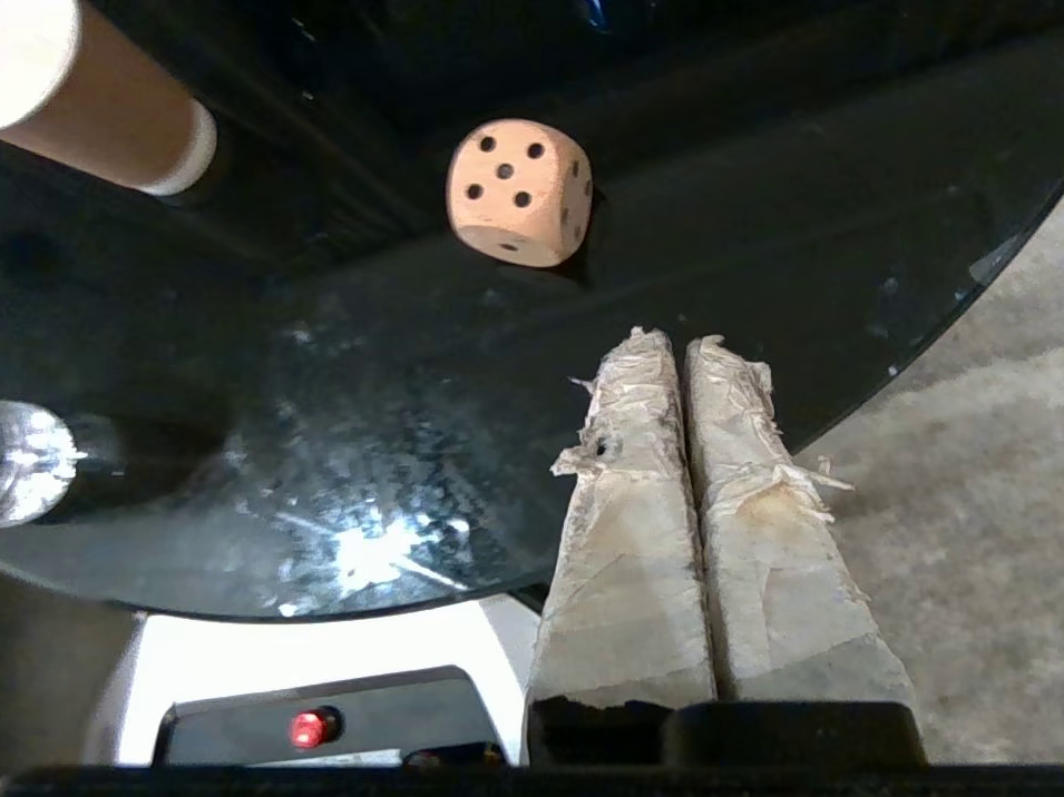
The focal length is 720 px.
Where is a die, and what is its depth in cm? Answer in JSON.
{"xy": [520, 174], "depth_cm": 30.4}
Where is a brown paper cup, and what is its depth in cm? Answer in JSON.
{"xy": [26, 74], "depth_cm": 30.8}
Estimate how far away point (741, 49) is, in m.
0.348
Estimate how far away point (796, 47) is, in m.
0.343
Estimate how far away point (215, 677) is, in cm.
57.4
